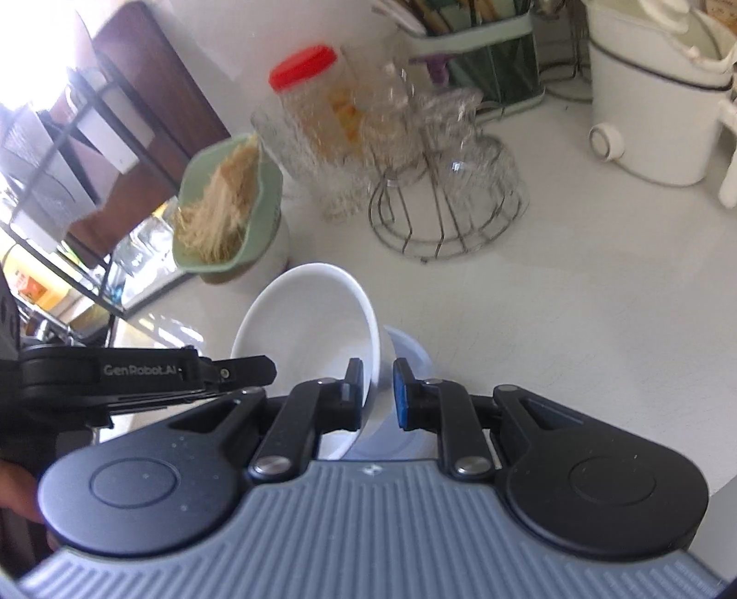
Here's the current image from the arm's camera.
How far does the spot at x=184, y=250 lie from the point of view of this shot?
~13.3 in

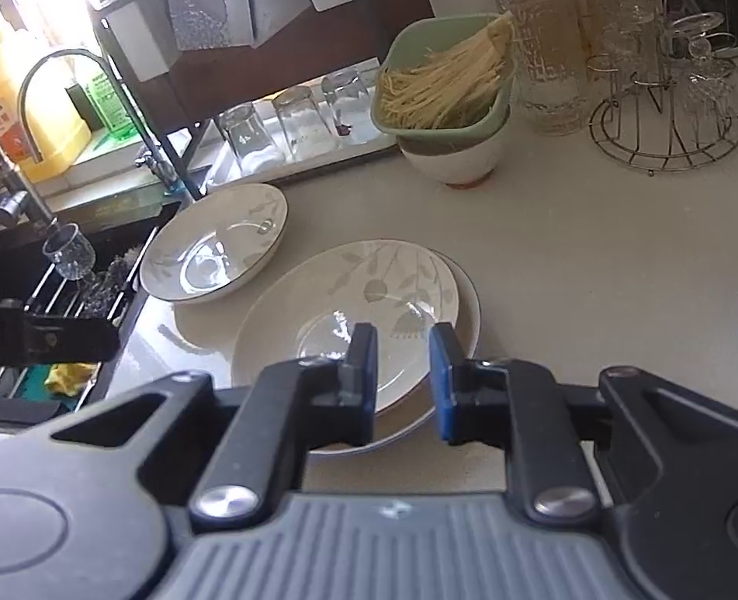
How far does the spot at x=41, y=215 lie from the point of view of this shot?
~33.8 in

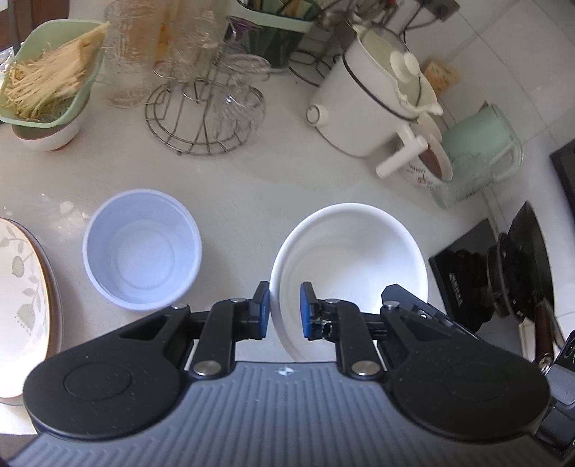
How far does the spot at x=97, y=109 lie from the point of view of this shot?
~11.8 in

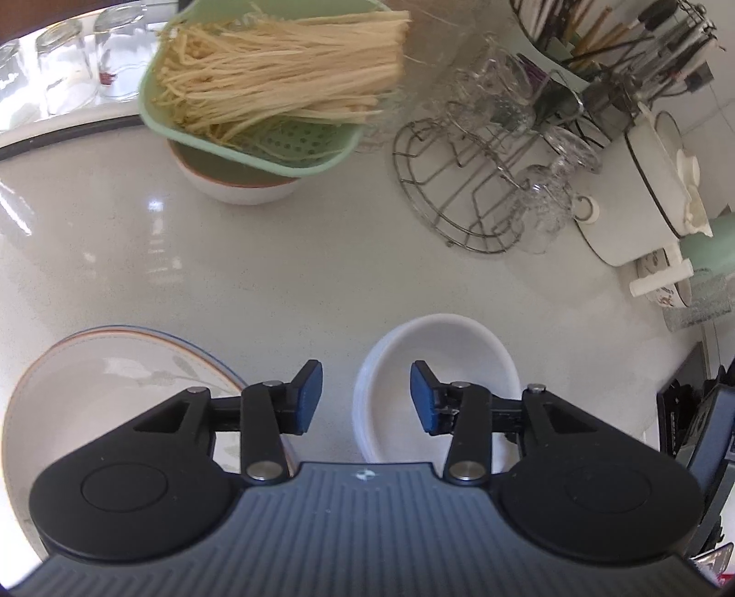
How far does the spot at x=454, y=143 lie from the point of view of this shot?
~14.2 in

